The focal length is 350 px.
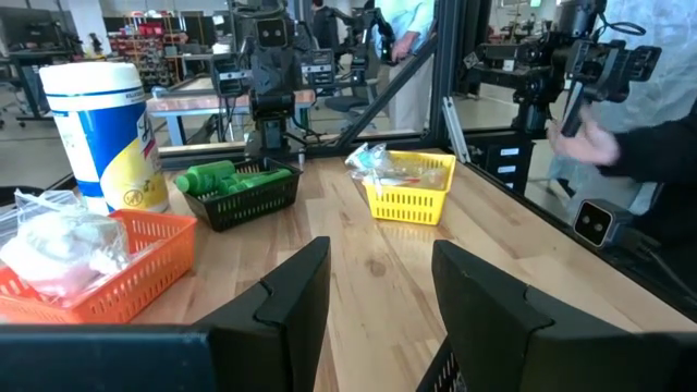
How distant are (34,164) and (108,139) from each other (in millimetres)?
4067

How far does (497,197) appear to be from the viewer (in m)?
0.553

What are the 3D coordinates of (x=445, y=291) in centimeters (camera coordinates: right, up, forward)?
(2.5, -2.4, 9.3)

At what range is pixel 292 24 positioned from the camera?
20.98 inches

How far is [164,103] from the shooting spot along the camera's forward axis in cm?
162.2

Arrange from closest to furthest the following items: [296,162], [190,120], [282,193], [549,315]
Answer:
1. [549,315]
2. [282,193]
3. [296,162]
4. [190,120]

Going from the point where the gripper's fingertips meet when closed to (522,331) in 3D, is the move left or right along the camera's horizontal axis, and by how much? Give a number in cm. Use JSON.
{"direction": "right", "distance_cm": 1.9}

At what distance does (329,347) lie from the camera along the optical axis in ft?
0.962

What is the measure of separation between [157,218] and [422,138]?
562 mm

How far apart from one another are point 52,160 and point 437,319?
4.434 metres

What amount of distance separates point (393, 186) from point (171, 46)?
16.073 feet

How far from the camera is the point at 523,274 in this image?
372 mm

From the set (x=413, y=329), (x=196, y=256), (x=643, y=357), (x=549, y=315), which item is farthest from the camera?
(x=196, y=256)

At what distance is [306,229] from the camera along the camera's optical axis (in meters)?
0.478

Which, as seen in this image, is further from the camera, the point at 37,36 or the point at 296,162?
the point at 37,36

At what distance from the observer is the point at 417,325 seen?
313mm

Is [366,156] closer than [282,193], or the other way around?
[366,156]

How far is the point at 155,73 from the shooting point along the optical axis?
4424 millimetres

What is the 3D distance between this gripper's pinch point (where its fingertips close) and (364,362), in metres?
0.201

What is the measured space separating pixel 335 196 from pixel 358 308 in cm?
26.0

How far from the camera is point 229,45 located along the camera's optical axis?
1.717ft

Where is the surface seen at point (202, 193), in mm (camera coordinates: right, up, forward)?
(-203, 8, 480)

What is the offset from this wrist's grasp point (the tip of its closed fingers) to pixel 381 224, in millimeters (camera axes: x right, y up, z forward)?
(32, -16, 372)

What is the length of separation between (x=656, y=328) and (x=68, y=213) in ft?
1.821

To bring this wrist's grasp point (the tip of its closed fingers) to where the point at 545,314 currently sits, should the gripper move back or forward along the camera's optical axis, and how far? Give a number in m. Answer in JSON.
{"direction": "back", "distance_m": 0.047}

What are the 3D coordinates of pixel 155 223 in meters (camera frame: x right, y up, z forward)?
(-0.225, -0.028, 0.402)

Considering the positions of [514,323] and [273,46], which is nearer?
[514,323]
